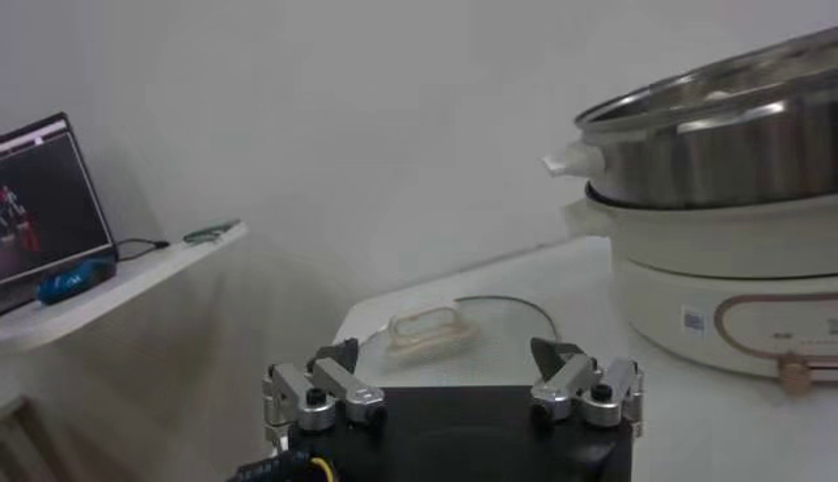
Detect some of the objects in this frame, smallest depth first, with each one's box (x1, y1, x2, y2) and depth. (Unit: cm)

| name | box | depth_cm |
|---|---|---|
| stainless steel steamer pot | [545, 28, 838, 210] | 25.7 |
| white electric cooker | [543, 29, 838, 392] | 28.7 |
| blue computer mouse | [35, 258, 117, 304] | 46.9 |
| clear glass lid | [355, 296, 559, 386] | 52.9 |
| green object | [183, 219, 241, 245] | 59.6 |

